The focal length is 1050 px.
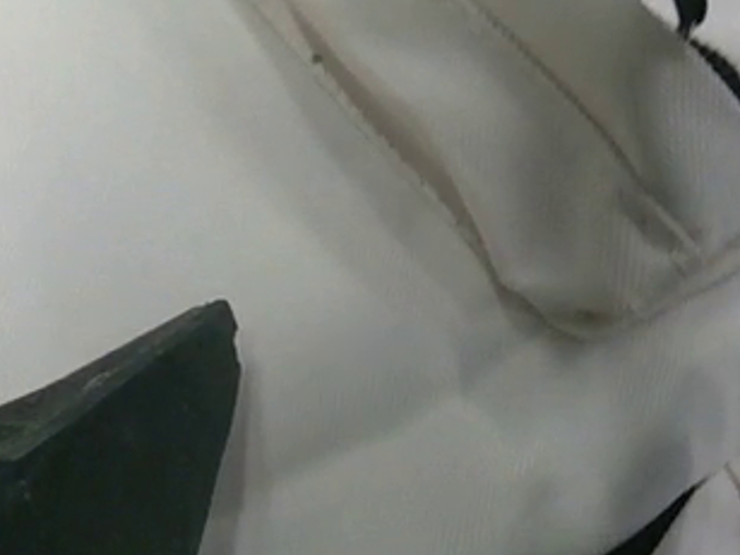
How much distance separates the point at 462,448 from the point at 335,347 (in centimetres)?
2.6

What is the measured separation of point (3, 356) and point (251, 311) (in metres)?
0.036

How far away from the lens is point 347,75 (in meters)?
0.182

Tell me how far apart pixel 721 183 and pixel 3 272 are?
11.1 cm

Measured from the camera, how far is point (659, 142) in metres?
0.161

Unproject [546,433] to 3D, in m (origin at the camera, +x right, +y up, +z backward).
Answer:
(0.029, -0.025, -0.170)

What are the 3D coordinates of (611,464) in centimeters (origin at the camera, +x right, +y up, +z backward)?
(4.0, -3.1, -17.0)

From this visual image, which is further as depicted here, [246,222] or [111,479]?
[246,222]

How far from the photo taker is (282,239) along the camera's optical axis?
176 millimetres

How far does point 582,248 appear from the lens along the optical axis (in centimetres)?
16.9

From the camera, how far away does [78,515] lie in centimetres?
11.0

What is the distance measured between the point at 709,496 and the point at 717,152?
5.8cm

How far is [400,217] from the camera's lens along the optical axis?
0.179 meters

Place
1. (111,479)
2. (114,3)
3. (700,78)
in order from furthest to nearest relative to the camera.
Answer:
(114,3) > (700,78) > (111,479)

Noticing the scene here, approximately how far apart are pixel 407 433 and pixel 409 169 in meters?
0.045

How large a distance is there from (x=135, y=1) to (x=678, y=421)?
11.8cm

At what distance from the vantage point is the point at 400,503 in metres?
0.165

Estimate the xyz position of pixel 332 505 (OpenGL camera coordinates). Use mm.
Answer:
(-5, -34, -164)

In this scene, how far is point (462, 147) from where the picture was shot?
6.87 inches

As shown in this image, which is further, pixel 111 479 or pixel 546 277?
pixel 546 277

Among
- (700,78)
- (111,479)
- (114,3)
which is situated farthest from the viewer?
(114,3)

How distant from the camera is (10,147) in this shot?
6.77 inches
